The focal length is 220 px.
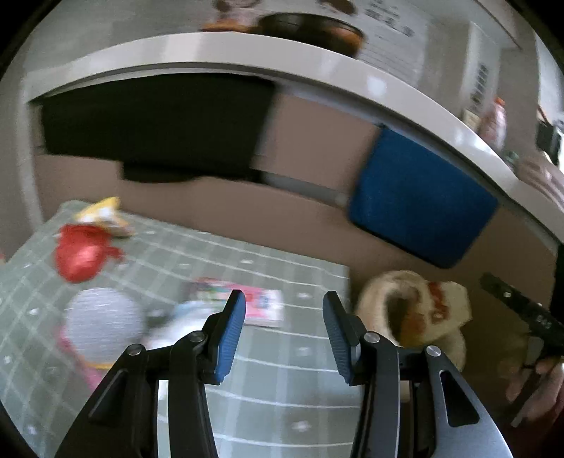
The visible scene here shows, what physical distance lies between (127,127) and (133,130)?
0.017 meters

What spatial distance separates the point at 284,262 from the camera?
0.379 metres

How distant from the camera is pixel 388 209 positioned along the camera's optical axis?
34.4cm

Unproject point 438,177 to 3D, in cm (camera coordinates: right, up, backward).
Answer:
(28.0, 10.8, -30.4)

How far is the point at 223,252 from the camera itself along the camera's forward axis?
359 mm

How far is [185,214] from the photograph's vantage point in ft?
1.245

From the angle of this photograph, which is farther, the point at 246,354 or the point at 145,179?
the point at 145,179

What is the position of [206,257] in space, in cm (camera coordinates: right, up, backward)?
(-12.4, -3.2, -33.7)

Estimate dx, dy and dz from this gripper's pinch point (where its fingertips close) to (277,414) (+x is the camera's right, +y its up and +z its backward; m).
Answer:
(-0.004, -0.147, -0.036)

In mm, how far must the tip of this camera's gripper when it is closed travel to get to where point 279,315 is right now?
147

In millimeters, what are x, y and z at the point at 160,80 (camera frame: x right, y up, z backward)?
(-198, 256, -242)

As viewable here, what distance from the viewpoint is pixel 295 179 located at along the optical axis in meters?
0.345

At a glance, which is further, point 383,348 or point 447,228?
point 447,228

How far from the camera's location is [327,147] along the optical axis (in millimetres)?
305

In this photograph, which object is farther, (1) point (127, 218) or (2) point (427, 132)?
(1) point (127, 218)

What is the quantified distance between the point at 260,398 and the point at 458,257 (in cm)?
51.1

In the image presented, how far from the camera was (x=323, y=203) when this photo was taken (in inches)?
14.12

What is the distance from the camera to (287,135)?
0.300 m

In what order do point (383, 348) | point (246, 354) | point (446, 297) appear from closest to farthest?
1. point (383, 348)
2. point (246, 354)
3. point (446, 297)

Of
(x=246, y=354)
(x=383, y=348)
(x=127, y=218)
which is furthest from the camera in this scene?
(x=127, y=218)

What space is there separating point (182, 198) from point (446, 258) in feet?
1.894

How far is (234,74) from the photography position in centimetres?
25.5

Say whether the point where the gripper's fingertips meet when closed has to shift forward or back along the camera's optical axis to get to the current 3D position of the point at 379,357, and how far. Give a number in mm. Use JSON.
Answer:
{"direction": "back", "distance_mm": 69}

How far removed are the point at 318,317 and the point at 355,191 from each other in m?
0.202

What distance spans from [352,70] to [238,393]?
0.412m

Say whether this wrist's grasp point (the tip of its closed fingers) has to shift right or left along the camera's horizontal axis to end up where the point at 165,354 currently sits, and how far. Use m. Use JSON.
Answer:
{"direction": "left", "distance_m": 0.046}

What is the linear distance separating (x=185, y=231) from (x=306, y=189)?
23.3 cm
